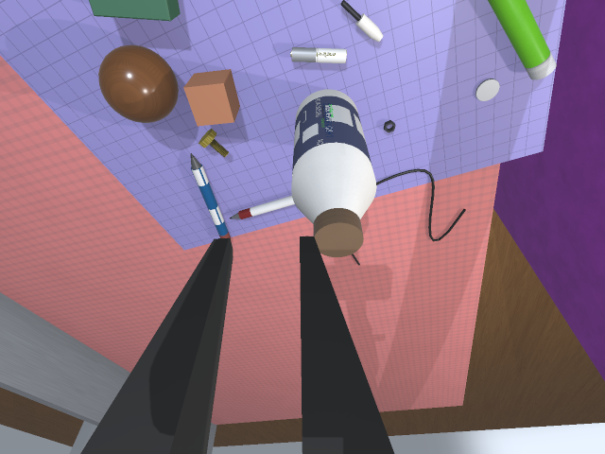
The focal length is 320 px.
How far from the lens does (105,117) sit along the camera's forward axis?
30.5 cm

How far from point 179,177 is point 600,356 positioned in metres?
1.07

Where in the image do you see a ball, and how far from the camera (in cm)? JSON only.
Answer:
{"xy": [138, 83], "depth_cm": 23.2}

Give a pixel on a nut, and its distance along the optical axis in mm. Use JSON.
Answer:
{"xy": [389, 123], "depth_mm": 301}

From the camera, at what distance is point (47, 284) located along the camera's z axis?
0.49 metres

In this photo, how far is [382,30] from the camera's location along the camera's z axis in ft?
0.83

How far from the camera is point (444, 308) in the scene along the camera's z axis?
530 millimetres

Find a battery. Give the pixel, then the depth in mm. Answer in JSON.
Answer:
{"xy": [319, 55], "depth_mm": 256}

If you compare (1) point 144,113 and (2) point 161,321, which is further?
(2) point 161,321

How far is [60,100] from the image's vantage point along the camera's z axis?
0.966 feet

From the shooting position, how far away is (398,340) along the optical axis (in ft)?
1.99

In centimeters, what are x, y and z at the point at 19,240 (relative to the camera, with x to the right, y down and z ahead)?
(-37.7, 1.8, 42.7)

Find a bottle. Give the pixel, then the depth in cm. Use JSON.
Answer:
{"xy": [332, 171], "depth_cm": 20.2}

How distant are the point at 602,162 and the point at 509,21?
2.143 ft

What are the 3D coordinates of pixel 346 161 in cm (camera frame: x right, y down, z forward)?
(2.8, -4.2, 20.5)

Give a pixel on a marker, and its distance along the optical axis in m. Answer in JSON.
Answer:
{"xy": [525, 37], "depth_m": 0.239}

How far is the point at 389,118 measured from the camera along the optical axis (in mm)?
303

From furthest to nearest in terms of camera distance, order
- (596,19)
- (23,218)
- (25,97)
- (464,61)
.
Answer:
(596,19) > (23,218) > (25,97) > (464,61)

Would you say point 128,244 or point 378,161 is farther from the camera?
point 128,244

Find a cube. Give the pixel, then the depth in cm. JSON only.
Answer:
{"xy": [213, 97], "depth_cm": 25.8}

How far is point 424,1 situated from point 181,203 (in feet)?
1.01

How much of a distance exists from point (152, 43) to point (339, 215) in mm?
216

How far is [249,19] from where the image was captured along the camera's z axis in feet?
0.81
